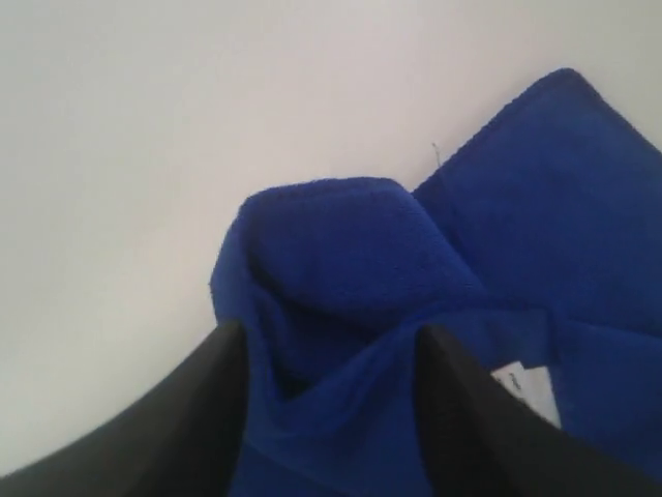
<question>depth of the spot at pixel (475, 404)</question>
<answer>0.083 m</answer>
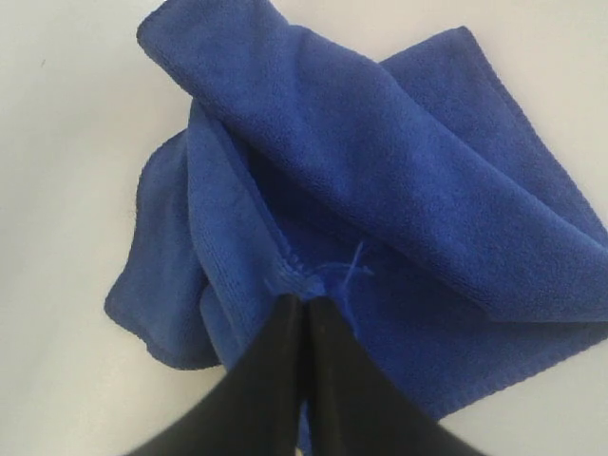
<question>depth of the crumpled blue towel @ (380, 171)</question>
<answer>0.219 m</answer>
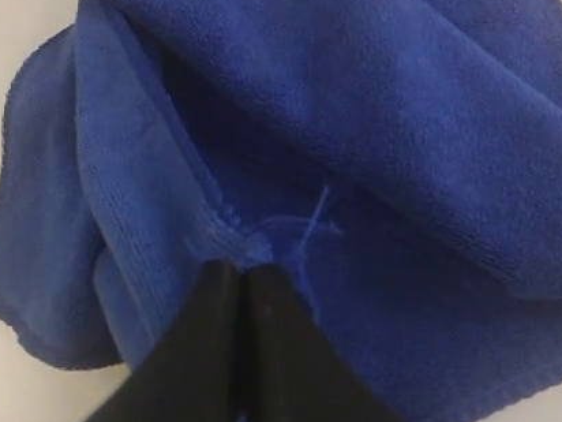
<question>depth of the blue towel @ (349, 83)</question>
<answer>0.218 m</answer>
